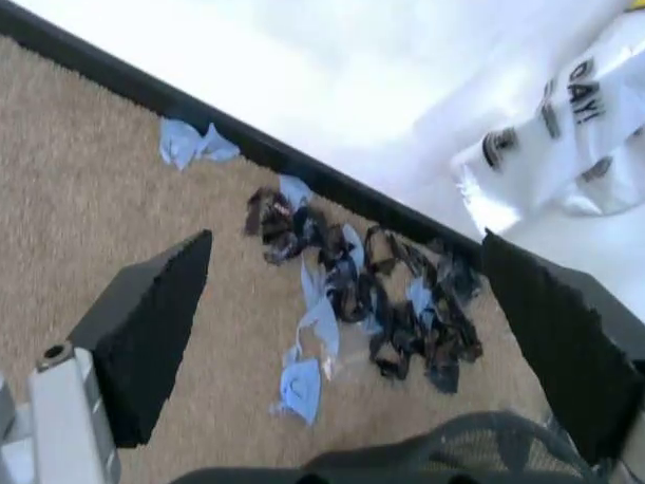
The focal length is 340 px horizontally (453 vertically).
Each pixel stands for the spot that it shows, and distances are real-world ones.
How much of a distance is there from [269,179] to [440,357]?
32.1 centimetres

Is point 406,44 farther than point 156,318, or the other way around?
point 406,44

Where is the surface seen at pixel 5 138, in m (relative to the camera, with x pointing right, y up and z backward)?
(-0.376, 0.092, -0.397)

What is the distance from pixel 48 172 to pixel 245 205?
9.29 inches

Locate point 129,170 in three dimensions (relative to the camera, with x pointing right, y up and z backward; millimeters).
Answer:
(-249, 69, -435)

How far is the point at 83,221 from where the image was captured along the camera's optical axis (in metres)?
0.400

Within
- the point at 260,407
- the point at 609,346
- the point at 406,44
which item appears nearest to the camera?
the point at 609,346

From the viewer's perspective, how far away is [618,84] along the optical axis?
25.5 centimetres

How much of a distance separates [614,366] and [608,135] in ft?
0.972

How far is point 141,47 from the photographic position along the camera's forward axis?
15.82 inches

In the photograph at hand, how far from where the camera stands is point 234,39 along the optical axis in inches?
14.46

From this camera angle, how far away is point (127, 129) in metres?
0.449

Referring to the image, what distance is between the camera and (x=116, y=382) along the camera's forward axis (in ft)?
0.241

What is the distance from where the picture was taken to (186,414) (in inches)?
15.03

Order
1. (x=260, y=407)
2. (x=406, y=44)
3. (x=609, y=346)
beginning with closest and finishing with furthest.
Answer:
(x=609, y=346), (x=406, y=44), (x=260, y=407)

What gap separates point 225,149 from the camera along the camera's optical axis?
476 mm

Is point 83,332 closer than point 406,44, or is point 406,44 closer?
point 83,332

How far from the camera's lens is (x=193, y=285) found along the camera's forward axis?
110mm

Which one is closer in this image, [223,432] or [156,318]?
[156,318]

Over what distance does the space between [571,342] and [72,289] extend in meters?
0.451

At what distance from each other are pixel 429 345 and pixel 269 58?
36.6 centimetres

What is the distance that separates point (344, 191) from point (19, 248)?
0.398 m

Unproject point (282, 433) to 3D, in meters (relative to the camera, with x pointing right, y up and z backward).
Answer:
(-0.049, -0.175, -0.413)
